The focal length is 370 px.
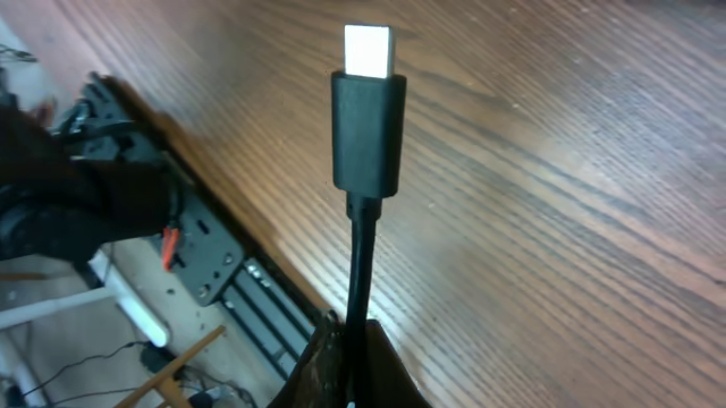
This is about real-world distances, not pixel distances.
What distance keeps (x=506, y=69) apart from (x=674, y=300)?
0.543 feet

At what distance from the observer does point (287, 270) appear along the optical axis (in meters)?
0.302

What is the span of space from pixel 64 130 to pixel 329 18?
0.279 m

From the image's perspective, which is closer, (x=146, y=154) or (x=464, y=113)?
(x=464, y=113)

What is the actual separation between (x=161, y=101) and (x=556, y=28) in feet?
1.089

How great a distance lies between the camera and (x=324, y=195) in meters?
0.286

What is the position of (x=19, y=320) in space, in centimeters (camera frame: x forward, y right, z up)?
(142.6, -132.7, -46.2)

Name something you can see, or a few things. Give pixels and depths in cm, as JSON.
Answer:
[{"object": "charger", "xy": [368, 125], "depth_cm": 7.8}]

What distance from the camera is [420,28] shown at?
25.1 centimetres

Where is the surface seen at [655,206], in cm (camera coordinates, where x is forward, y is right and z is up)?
(20.7, 16.8, -0.3)

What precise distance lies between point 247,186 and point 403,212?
138 mm

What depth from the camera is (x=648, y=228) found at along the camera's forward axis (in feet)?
0.683

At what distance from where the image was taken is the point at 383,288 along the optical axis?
27.2 cm

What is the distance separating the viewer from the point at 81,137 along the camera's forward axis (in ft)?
1.085

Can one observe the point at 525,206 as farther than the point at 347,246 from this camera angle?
No

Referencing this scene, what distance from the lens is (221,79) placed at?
1.045 feet

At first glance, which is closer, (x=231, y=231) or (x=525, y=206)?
(x=525, y=206)

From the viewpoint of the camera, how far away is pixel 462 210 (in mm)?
247
